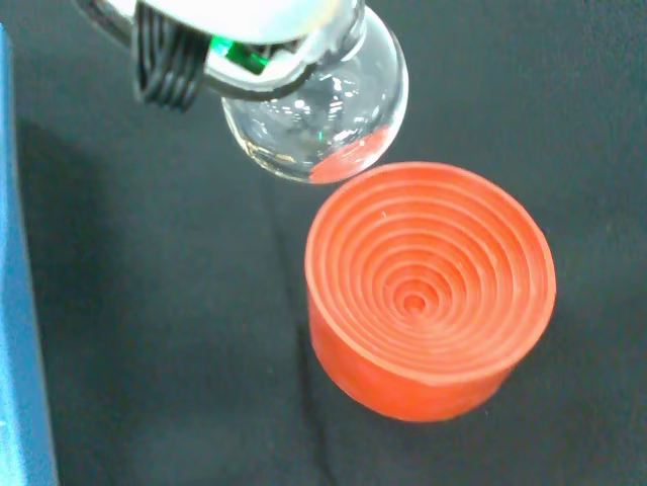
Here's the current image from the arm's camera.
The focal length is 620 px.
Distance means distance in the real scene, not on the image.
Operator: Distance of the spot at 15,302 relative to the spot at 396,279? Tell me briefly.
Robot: approx 14.7cm
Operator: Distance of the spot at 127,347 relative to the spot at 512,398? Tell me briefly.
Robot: approx 16.8cm
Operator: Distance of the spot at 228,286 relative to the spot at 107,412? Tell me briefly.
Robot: approx 7.4cm
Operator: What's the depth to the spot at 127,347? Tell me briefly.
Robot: Around 27.0cm.
